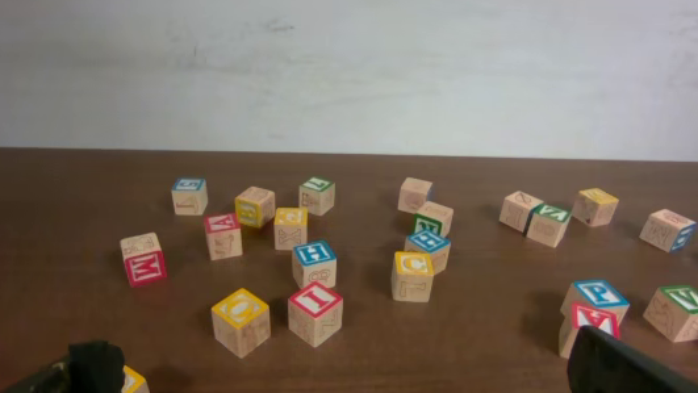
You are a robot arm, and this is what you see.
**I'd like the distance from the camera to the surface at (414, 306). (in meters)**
about 0.360 meters

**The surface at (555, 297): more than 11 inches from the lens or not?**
yes

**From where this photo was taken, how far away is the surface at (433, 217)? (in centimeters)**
about 43.0 centimeters

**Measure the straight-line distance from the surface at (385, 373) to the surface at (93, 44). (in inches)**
about 21.5 inches

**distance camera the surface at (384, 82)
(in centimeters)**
about 59.8 centimeters

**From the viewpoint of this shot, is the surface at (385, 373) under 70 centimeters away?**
yes

